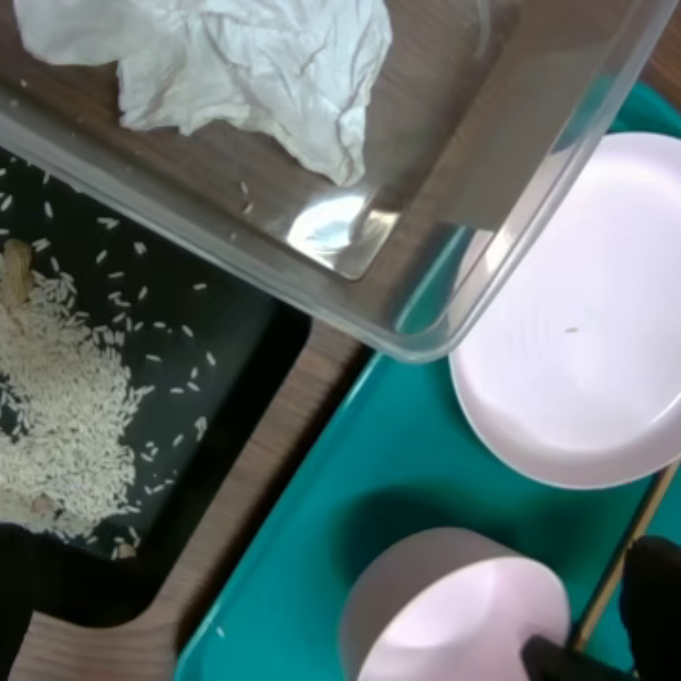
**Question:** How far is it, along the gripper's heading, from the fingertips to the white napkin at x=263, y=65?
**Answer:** 21.7 centimetres

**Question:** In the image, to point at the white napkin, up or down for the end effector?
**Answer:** up

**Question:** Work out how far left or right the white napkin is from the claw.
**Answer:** left: 2.8 centimetres

